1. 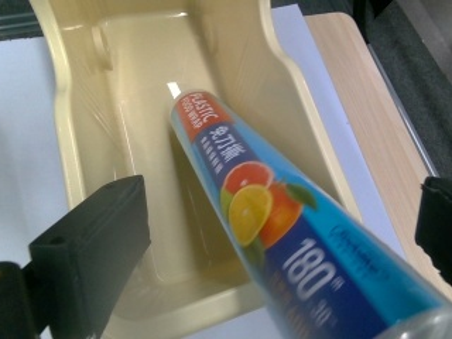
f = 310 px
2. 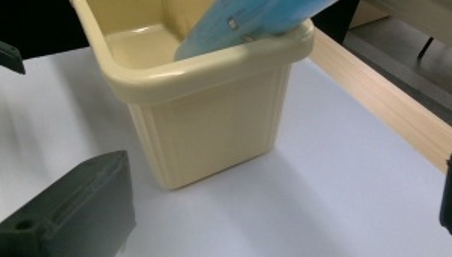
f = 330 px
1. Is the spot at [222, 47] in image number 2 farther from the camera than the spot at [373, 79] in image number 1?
no
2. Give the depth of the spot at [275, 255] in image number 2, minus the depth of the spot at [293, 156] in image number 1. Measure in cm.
5.2cm
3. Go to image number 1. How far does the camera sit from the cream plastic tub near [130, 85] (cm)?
around 37.5cm
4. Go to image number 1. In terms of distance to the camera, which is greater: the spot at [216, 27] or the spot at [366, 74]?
the spot at [366, 74]
